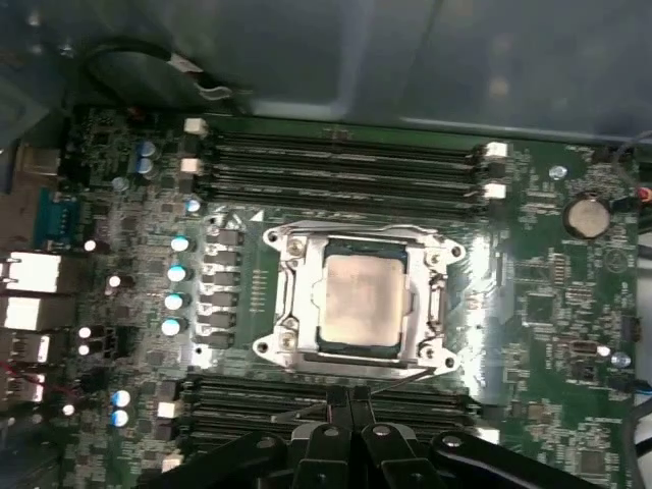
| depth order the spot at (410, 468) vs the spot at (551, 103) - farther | the spot at (551, 103) |
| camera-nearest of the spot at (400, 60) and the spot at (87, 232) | the spot at (400, 60) |
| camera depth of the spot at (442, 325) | 20.0 cm |
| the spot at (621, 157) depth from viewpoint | 21.0 cm |
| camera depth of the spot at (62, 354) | 19.7 cm |
